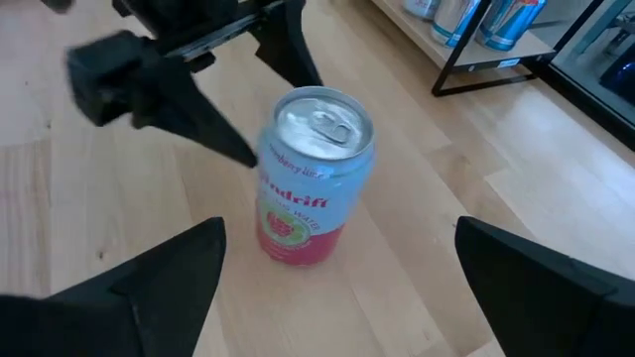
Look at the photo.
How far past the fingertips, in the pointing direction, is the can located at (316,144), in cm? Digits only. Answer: 6.0
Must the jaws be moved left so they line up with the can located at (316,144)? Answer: yes
